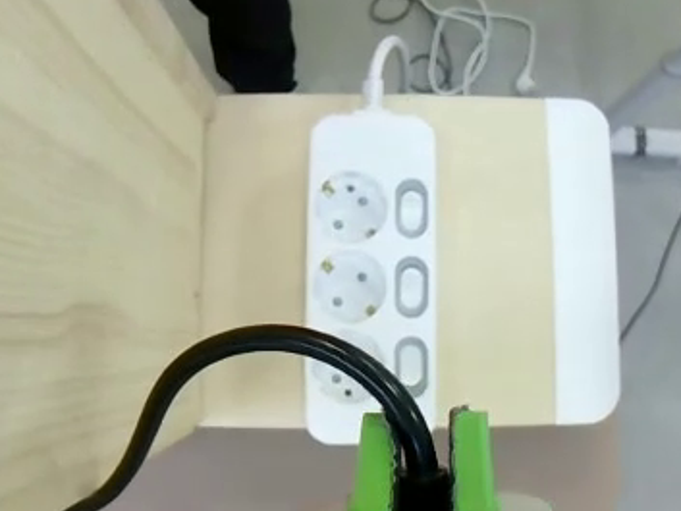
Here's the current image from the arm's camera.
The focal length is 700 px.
Prompt: Report the depth value at the surface at (x=2, y=41). Use inches. Round it. Say it as you would aloud.
Response: Six inches.

Prompt: So how far is the surface at (x=402, y=81) from the surface at (x=556, y=27)? Use inches. Round it. Say it as you would aloud.
Response: Fourteen inches.

Prompt: Which is further into the scene, the surface at (x=265, y=245) or the surface at (x=556, y=27)?
Response: The surface at (x=556, y=27).

Prompt: Need depth of the surface at (x=599, y=456) from the camera. Use inches. Round it. Say it as you would aloud.
Response: Seventeen inches.

Prompt: Which one is closer up, the surface at (x=402, y=81) or the surface at (x=517, y=438)?
Response: The surface at (x=517, y=438).

Prompt: Determine whether the surface at (x=103, y=365) is located at a distance greater than 20 inches from the camera. Reply YES or NO.
Response: NO.

Prompt: If I drew a straight line from the surface at (x=2, y=41) to the surface at (x=517, y=438), how long would it be? Use inches. Round it. Say it as you would aloud.
Response: Fifteen inches.

